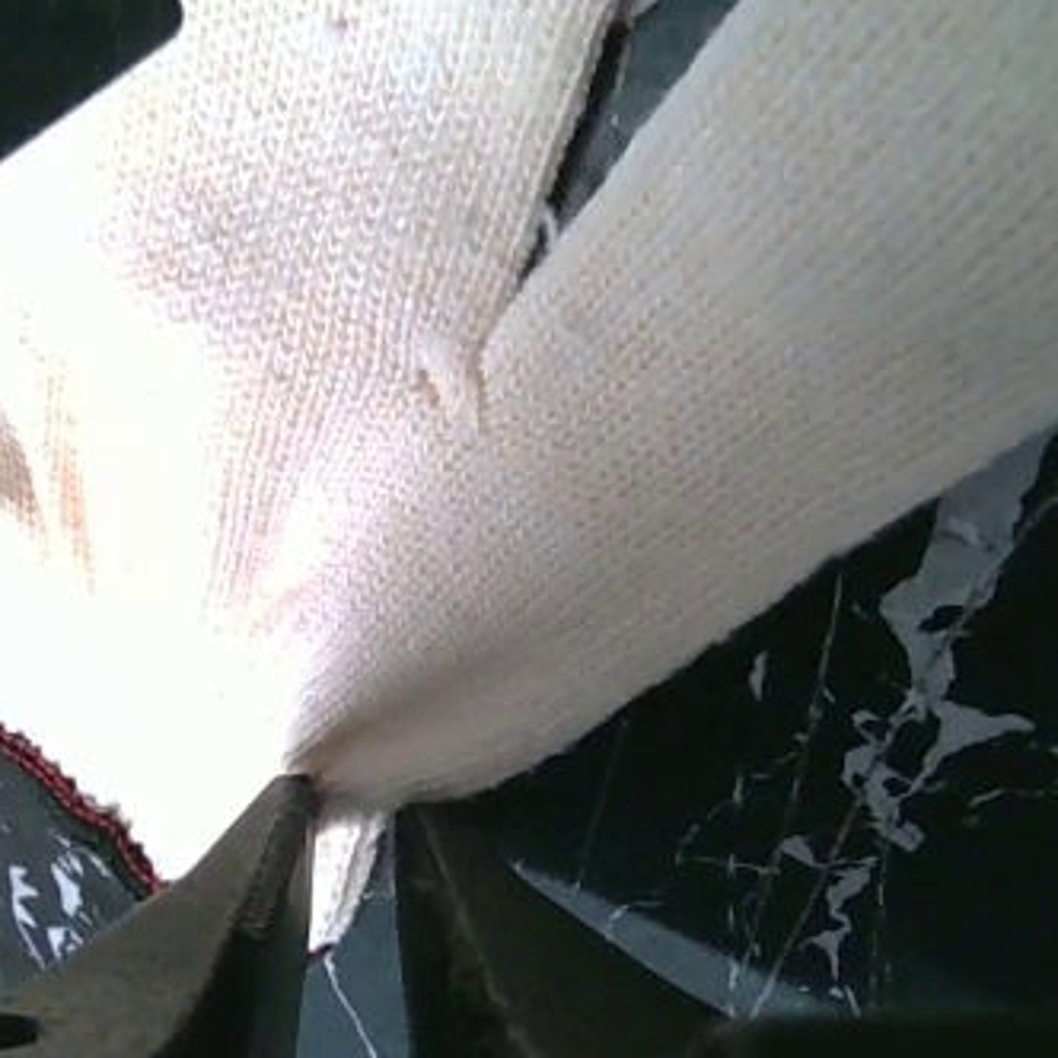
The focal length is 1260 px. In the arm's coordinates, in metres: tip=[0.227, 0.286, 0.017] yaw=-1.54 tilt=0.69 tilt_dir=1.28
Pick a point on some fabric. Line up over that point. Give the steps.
Fabric: pixel (345, 498)
Where the gripper would land: (357, 802)
Gap right in the picture ≈ 0.002 m
Gap up in the picture ≈ 0.046 m
Picture right, in the arm's axes = (cos(yaw), sin(yaw)) = (cos(-1.54), sin(-1.54)) = (0.031, -1.000)
Picture up, in the arm's axes = (-sin(yaw), cos(yaw)) = (1.000, 0.031)
Move = gap right × picture right + gap up × picture up = 0.002 × (0.031, -1.000) + 0.046 × (1.000, 0.031) = (0.046, -0.001) m
New position = tip + move = (0.227, 0.286) + (0.046, -0.001) = (0.273, 0.285) m
Length of the move = √(0.046² + (-0.001)²) = 0.046 m
Already lined up (within 0.02 m)? 0.046 ≥ 0.02, so no
